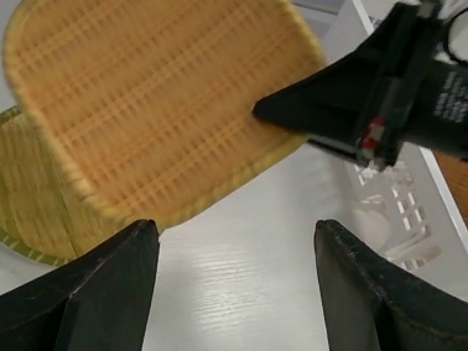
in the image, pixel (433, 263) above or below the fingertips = below
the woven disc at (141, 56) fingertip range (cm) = 22.9
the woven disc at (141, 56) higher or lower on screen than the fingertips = higher
